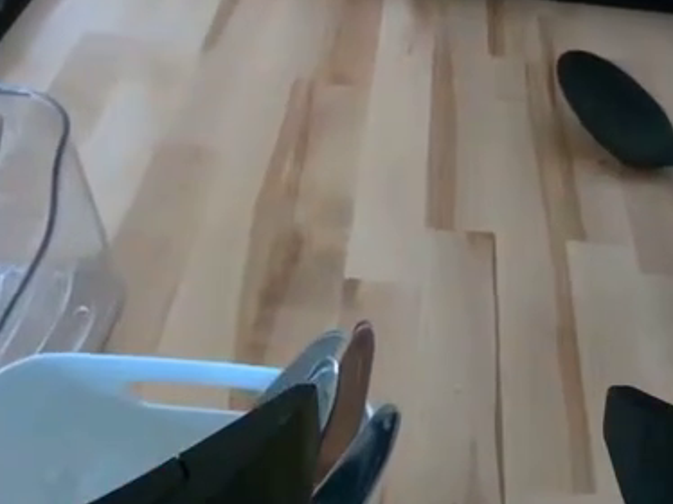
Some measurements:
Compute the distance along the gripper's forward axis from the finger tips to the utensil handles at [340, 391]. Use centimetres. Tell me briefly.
The approach depth from the fingertips to the utensil handles at [340, 391] is about 8.2 centimeters.
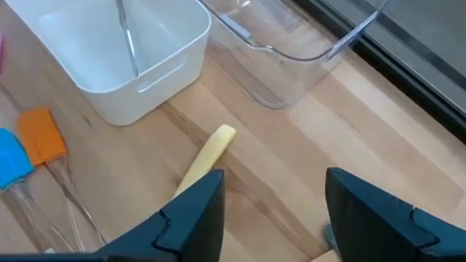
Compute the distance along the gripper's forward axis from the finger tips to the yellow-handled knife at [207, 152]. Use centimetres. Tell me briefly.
The approach depth from the fingertips to the yellow-handled knife at [207, 152] is about 20.4 centimeters.
